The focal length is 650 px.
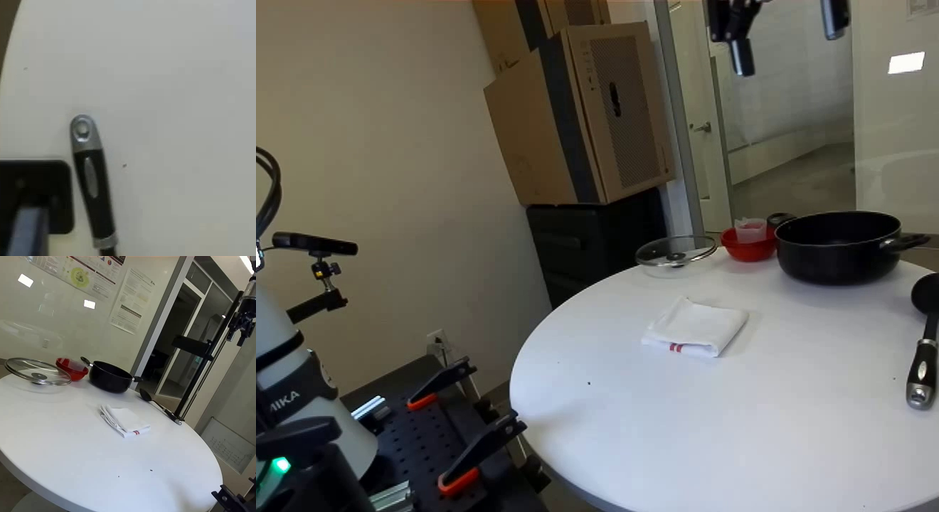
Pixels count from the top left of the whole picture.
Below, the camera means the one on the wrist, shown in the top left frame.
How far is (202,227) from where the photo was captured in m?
0.634

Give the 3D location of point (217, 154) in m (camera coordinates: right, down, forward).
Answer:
(0.084, 0.025, 0.616)

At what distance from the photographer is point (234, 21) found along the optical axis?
586 mm

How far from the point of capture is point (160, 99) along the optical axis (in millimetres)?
606

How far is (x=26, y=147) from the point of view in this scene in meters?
0.623

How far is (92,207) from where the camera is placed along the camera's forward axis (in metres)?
0.610

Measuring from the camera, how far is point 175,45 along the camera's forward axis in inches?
23.35

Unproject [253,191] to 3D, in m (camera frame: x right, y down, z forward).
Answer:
(0.119, 0.061, 0.622)

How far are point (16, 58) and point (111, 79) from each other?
0.294ft

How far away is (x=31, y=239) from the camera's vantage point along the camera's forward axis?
13.9cm

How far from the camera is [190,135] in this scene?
612 mm

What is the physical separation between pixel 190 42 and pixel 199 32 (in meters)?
0.012

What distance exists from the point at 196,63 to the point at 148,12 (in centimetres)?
6.3

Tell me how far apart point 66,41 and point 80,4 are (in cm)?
3.5
